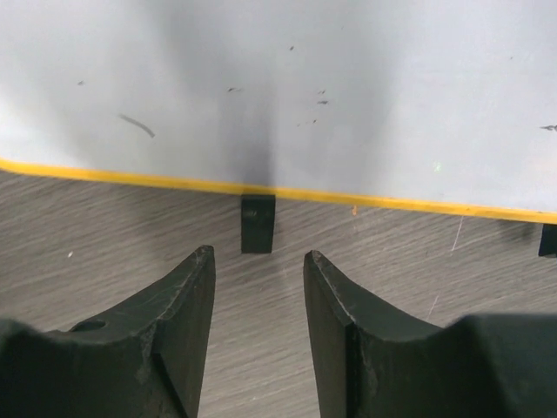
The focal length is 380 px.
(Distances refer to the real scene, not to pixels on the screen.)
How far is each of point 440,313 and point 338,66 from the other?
0.468ft

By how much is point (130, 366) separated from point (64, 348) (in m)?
0.021

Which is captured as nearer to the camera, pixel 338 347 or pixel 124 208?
pixel 338 347

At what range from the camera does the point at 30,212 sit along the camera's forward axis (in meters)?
0.171

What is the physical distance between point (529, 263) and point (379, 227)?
8.2 cm

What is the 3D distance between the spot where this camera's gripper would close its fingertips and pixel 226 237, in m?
0.036

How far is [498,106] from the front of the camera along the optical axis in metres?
0.119

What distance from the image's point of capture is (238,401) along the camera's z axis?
0.638 ft

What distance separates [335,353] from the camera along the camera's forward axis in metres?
0.097

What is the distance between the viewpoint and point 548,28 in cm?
10.1

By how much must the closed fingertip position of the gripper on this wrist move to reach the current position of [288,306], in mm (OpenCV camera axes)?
(13, 29, 39)

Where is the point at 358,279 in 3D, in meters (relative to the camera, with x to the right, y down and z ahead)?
(0.040, 0.035, 0.189)

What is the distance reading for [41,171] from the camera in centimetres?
15.0

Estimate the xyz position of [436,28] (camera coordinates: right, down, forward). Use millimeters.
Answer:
(43, -49, 103)

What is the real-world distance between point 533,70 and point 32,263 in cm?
21.2

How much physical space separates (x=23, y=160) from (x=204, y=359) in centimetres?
10.5

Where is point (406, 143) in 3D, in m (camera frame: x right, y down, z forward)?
(0.044, -0.023, 0.133)

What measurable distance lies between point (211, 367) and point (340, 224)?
0.322 ft

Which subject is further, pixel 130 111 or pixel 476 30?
pixel 130 111

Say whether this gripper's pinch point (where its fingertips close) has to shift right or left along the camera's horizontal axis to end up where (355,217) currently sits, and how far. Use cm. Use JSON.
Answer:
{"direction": "right", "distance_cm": 4.5}

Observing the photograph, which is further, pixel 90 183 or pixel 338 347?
pixel 90 183

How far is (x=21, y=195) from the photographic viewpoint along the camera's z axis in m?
0.169

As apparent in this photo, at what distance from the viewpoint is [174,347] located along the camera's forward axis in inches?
3.53

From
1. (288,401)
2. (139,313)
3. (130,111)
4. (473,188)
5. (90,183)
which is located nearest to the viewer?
(139,313)

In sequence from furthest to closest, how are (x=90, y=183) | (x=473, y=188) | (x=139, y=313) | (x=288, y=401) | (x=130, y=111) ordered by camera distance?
1. (x=288, y=401)
2. (x=90, y=183)
3. (x=473, y=188)
4. (x=130, y=111)
5. (x=139, y=313)

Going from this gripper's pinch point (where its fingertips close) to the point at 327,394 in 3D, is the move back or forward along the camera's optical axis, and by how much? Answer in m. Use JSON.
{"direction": "back", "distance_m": 0.038}

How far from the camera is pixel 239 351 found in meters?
0.190
